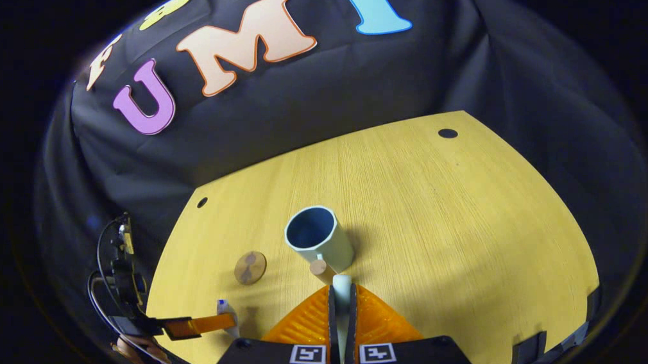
distance from camera to point <221, 128> in inches? Answer in JSON.
Answer:
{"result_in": 24.3}
Do you think the yellow wooden table seen at <457, 236> or the toothbrush seen at <342, 283> is closer to the camera? Answer in JSON.
Answer:
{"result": "toothbrush"}
please estimate depth for the toothpaste seen at <222, 307>
(in inches) Answer in JSON.
Answer:
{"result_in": 9.1}
which of point <314, 303> and the coaster seen at <250, 266> does the camera see from farther away
Answer in JSON.
Answer:
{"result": "coaster seen at <250, 266>"}
Give me the depth of point <397, 61>. (in inches) Answer in JSON.
Answer:
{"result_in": 18.7}
Checking: how far is the coaster seen at <250, 266> from the toothpaste seen at <222, 307> in inches? Answer in JSON.
Answer:
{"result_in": 5.1}
Could you estimate how far point <247, 177> is from the camera in inches? Answer in JSON.
Answer:
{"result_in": 25.9}
Is point <355, 163> more distant from the camera than 9 in? Answer in JSON.
Answer:
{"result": true}
